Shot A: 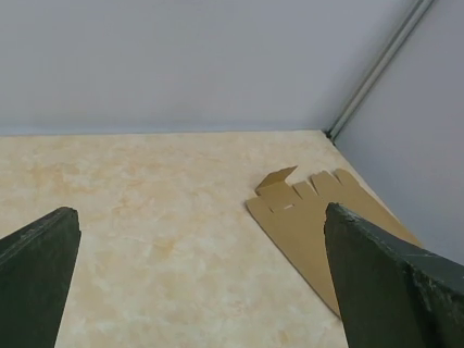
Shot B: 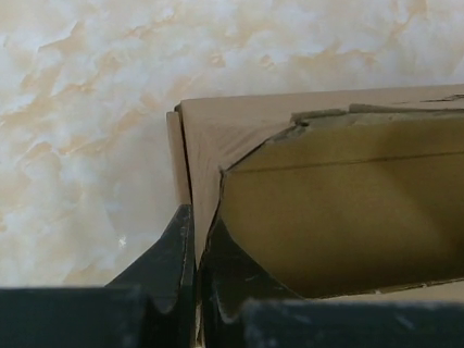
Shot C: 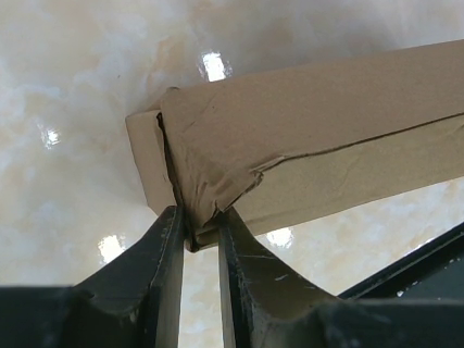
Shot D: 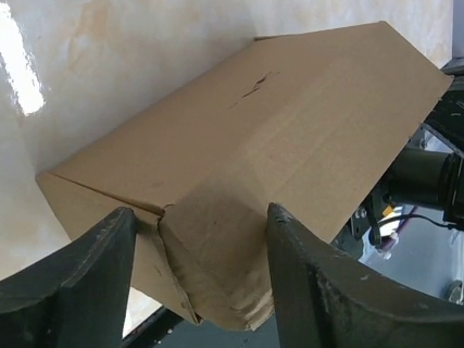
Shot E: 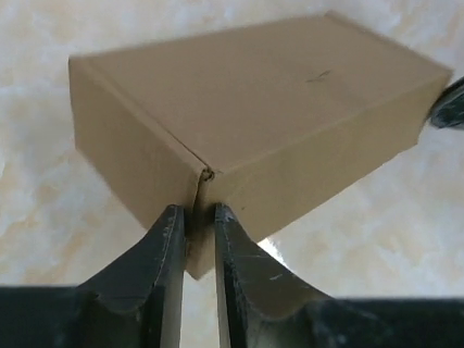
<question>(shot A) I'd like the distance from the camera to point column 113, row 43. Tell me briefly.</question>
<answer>Close to 25.2 inches.</answer>
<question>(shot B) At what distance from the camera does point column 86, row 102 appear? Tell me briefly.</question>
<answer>Looks like 8.9 inches.</answer>
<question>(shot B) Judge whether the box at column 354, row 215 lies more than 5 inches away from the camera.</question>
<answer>Yes</answer>
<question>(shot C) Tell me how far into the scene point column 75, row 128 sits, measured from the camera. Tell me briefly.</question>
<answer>Looks like 8.4 inches.</answer>
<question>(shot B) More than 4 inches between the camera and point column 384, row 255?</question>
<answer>Yes</answer>
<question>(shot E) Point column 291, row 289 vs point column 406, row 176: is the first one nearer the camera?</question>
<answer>Yes</answer>
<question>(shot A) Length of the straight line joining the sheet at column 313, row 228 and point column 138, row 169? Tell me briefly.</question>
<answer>About 13.1 inches, straight-line.</answer>
